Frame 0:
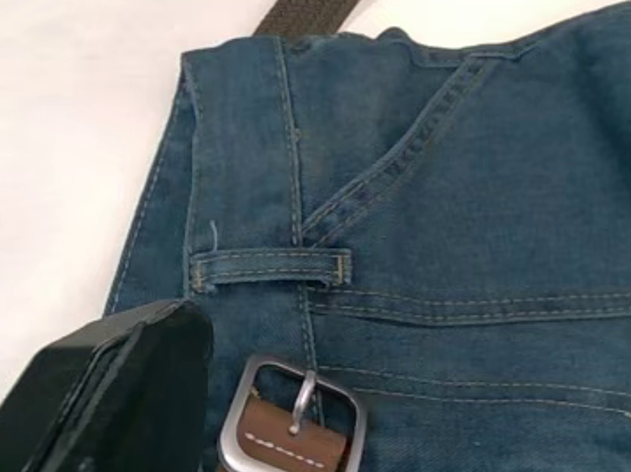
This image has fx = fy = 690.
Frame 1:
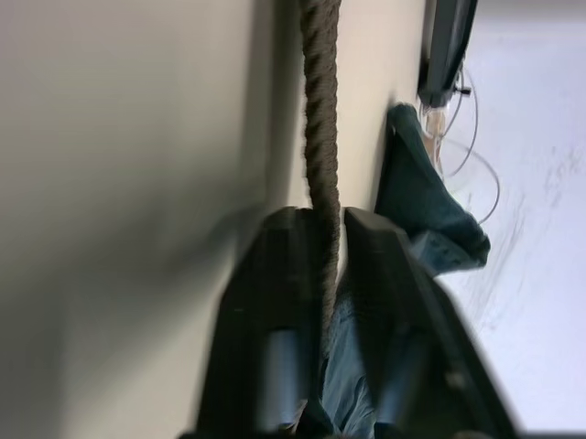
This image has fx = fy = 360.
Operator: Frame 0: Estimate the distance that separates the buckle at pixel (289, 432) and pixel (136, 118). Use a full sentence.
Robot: The distance of the buckle at pixel (289, 432) from pixel (136, 118) is about 155mm.
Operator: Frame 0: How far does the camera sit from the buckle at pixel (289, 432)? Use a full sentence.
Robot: From where the picture was taken, the buckle at pixel (289, 432) is about 195mm away.
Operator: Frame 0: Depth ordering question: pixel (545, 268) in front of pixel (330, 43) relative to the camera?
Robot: yes
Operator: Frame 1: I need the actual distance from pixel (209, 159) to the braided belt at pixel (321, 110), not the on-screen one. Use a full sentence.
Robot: The vector from pixel (209, 159) to the braided belt at pixel (321, 110) has a length of 29mm.
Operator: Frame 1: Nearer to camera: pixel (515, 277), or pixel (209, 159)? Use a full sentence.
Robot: Of pixel (515, 277) and pixel (209, 159), the camera is closer to pixel (209, 159).
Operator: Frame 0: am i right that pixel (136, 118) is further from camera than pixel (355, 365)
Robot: yes
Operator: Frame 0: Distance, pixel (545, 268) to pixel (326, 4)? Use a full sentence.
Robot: The distance of pixel (545, 268) from pixel (326, 4) is about 155mm.
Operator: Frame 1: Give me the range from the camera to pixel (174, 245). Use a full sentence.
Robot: The image puts pixel (174, 245) at a depth of 75mm.
